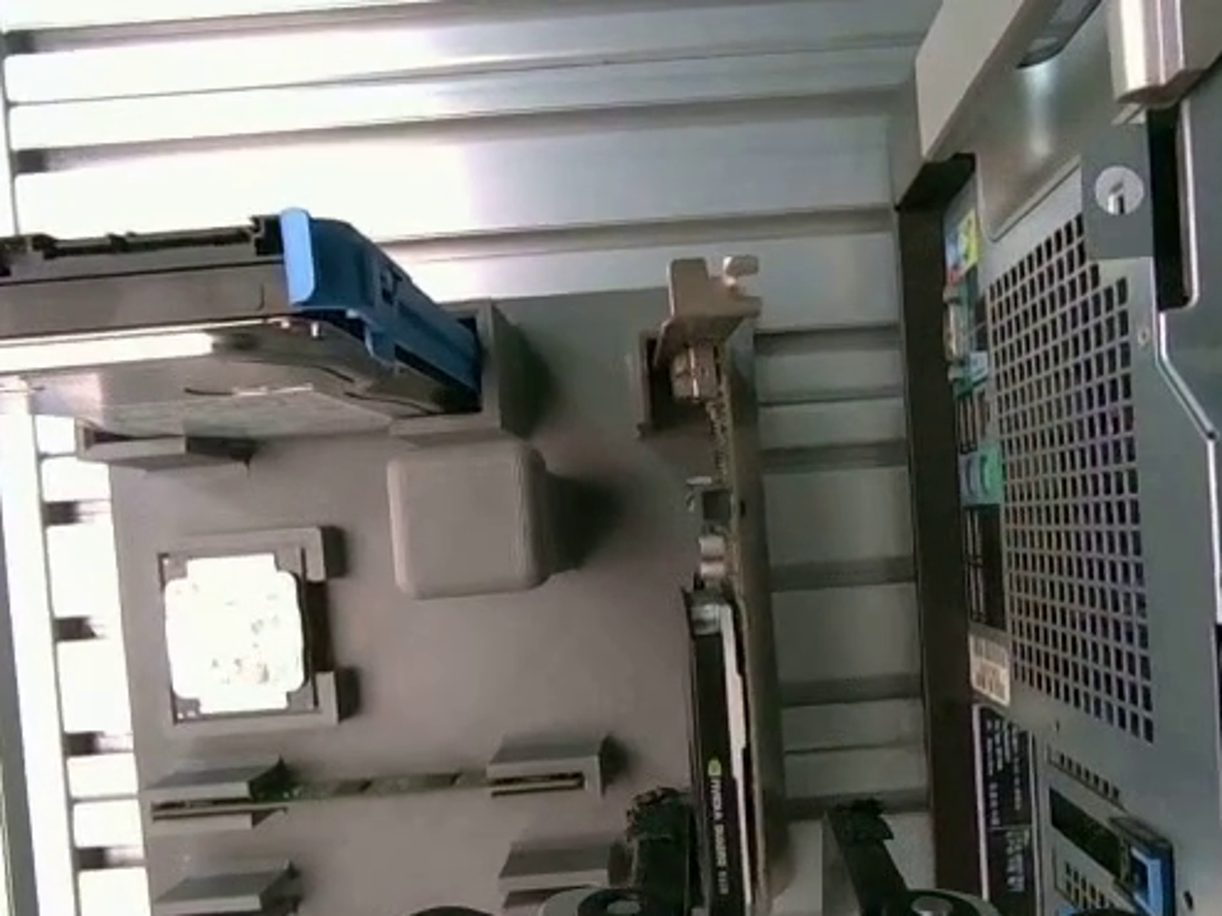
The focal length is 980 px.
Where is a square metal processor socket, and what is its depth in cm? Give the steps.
Location: (243, 593)
Endpoints: (240, 533), (256, 730)
Apparent size = sqrt((256 - 240)^2 + (730 - 533)^2) = 198 px
Real size: about 6.4 cm
Depth = focal length * real size / apparent size = 980 * 6.4 / 198 = 31.7 cm
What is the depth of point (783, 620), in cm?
33.1
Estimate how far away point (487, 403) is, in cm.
28.4
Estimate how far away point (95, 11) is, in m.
0.327
